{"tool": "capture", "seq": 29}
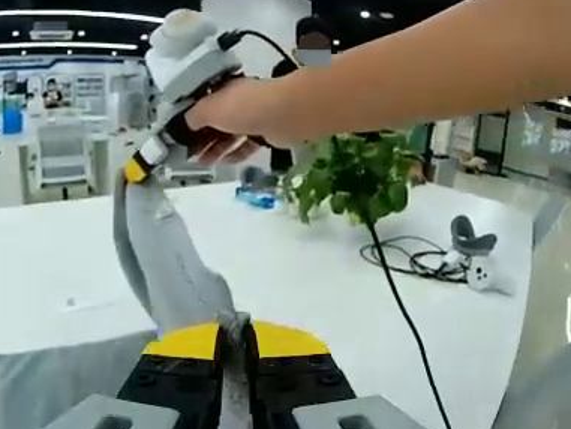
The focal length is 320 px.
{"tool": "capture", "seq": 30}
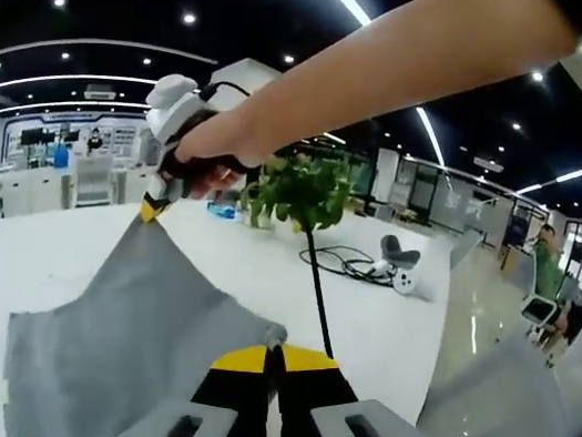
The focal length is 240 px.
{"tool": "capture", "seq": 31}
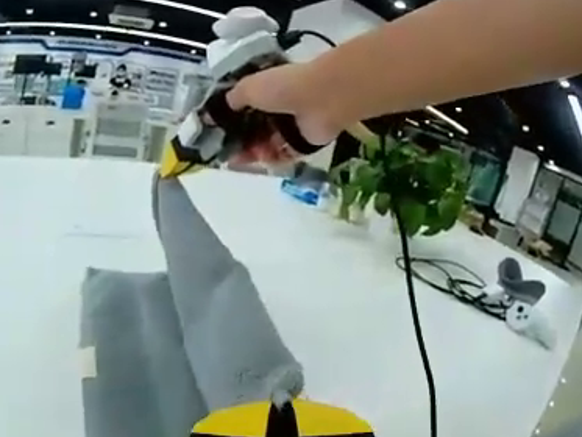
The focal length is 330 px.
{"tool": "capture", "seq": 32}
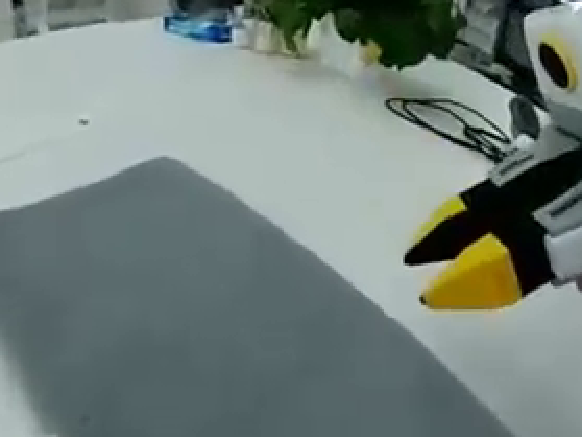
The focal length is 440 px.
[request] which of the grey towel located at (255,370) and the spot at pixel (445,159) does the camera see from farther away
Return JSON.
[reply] {"answer": "spot at pixel (445,159)"}
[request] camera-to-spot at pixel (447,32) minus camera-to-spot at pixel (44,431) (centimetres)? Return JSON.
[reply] {"answer_cm": 52}
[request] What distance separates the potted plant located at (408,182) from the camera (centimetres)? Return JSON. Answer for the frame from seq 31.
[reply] {"answer_cm": 77}
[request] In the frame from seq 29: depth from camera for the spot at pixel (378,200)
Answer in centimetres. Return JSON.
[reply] {"answer_cm": 81}
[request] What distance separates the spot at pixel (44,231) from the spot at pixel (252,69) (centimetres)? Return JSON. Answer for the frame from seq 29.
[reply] {"answer_cm": 303}
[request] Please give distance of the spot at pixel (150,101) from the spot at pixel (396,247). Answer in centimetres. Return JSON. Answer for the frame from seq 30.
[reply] {"answer_cm": 87}
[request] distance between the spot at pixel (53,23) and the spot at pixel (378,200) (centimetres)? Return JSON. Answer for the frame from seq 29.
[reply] {"answer_cm": 636}
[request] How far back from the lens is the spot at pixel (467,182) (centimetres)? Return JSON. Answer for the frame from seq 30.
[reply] {"answer_cm": 504}
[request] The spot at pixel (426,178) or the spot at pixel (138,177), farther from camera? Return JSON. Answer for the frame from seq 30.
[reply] {"answer": "spot at pixel (426,178)"}
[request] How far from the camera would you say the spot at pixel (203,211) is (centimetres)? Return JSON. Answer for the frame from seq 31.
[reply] {"answer_cm": 73}
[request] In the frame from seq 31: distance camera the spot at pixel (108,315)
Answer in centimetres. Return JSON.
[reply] {"answer_cm": 31}
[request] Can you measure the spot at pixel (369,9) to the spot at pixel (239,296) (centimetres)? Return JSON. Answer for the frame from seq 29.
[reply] {"answer_cm": 454}
